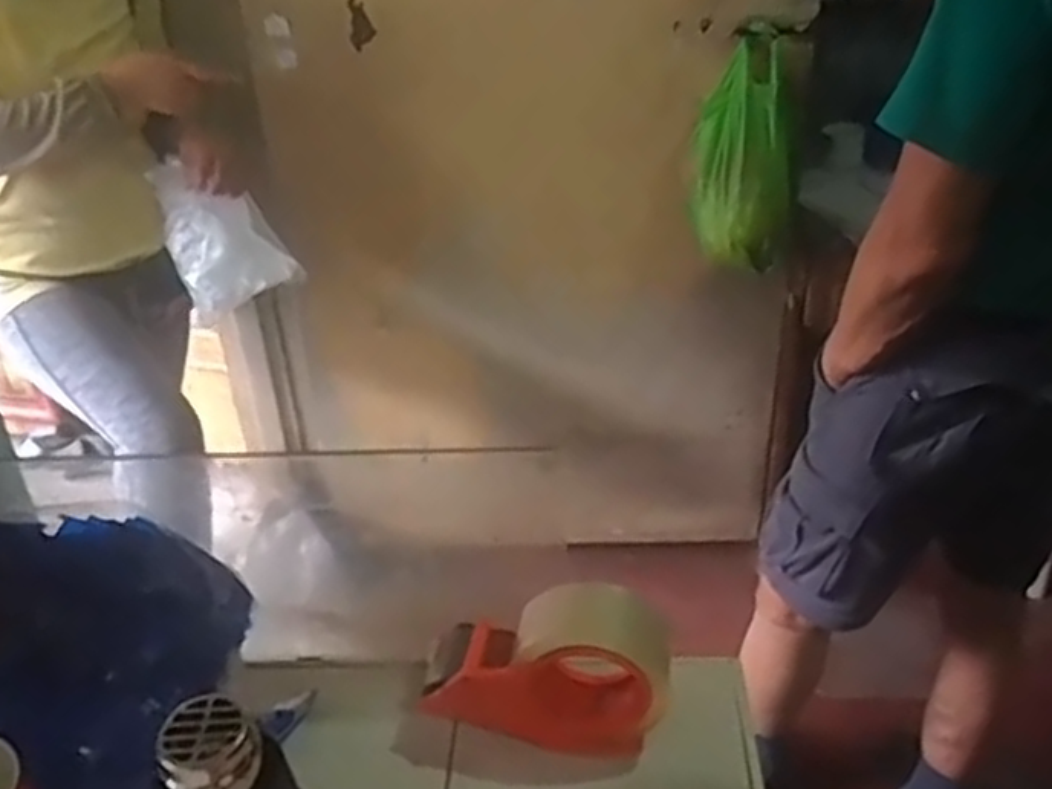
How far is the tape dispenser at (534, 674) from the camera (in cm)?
65.8
